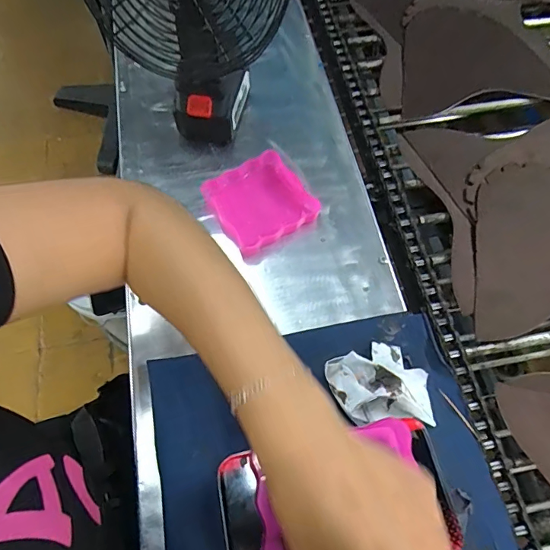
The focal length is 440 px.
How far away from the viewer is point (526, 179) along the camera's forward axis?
571 mm

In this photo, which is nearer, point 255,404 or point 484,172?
point 255,404

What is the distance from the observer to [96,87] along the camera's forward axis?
5.151 feet

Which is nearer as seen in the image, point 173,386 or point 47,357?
point 173,386

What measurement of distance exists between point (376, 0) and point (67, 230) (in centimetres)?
68.8

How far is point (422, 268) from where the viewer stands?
52.4 cm

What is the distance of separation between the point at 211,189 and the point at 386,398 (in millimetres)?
311

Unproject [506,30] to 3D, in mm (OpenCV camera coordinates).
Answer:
(360, -380, 707)

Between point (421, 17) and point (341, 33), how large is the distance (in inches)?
4.79

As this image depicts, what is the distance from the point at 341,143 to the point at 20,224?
0.42 meters

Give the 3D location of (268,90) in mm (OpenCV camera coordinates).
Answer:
(-10, -257, 628)

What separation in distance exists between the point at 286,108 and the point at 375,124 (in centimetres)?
12.6

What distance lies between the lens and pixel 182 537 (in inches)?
14.44

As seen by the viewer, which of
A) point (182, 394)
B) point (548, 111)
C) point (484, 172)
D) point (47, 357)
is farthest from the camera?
point (47, 357)

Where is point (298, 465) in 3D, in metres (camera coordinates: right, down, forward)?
(0.011, 0.092, 0.207)

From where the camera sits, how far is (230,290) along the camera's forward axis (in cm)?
28.7

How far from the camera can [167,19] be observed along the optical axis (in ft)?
1.52

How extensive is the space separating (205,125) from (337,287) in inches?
10.35

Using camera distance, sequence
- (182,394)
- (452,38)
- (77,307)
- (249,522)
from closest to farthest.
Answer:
(249,522)
(182,394)
(452,38)
(77,307)

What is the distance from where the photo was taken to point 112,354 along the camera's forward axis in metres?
1.24

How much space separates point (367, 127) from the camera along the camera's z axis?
2.041 ft

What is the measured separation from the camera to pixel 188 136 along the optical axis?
57.0 cm

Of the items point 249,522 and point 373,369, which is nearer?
point 249,522
